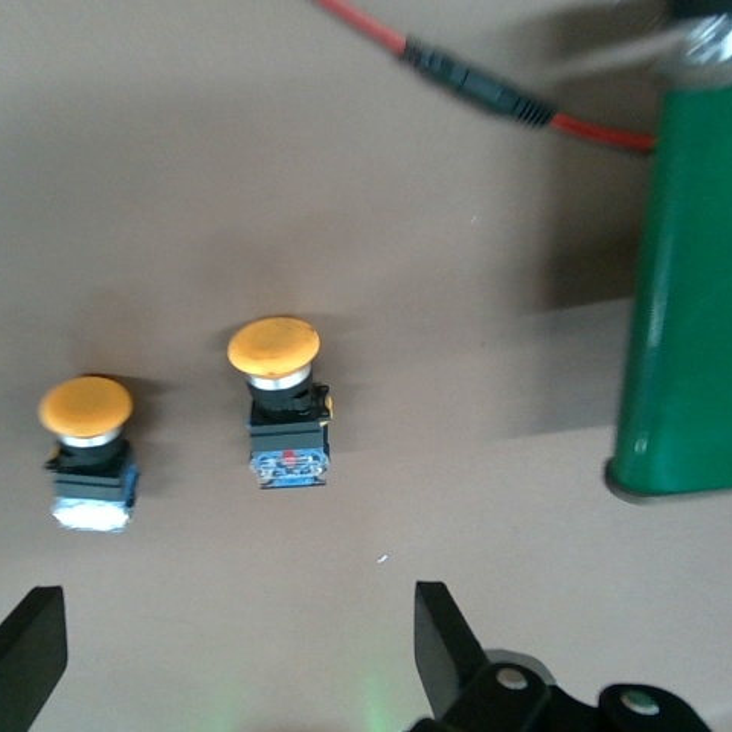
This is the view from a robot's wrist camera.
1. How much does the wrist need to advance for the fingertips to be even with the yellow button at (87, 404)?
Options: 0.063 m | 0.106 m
0.106 m
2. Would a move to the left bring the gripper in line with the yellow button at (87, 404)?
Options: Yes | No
Yes
